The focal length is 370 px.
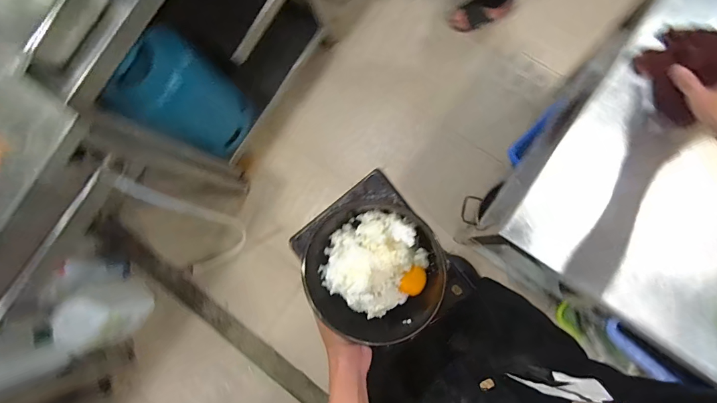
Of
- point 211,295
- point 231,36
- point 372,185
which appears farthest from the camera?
point 211,295

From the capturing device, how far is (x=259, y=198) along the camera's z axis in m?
1.480

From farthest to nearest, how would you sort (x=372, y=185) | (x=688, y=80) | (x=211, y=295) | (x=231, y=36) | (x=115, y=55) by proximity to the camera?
(x=211, y=295) → (x=231, y=36) → (x=115, y=55) → (x=688, y=80) → (x=372, y=185)

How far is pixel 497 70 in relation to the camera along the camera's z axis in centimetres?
150.9

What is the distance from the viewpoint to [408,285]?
42.8 centimetres

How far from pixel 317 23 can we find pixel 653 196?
1146 millimetres

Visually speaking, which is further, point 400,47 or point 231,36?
point 400,47

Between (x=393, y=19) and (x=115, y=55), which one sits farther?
(x=393, y=19)

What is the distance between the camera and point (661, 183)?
0.593m

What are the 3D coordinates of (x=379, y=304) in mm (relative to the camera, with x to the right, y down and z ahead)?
(25, 117, 417)

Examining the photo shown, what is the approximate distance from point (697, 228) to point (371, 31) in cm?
132.2

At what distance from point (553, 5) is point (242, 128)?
47.22 inches

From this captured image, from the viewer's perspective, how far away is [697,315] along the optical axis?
0.581 meters

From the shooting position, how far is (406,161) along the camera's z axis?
1.520 m

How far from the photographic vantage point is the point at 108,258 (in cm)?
144.9

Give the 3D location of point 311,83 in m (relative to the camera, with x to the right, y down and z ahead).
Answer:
(-0.187, -0.475, 1.536)

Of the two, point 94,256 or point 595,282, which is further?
point 94,256

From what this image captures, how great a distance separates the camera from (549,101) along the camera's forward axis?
136.1 centimetres

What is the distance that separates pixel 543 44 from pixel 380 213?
135.2cm

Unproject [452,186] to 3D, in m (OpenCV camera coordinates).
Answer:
(0.395, -0.061, 1.549)

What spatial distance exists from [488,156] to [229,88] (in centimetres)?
100.1

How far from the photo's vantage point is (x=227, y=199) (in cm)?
147.8

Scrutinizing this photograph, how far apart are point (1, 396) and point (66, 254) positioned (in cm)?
45.8
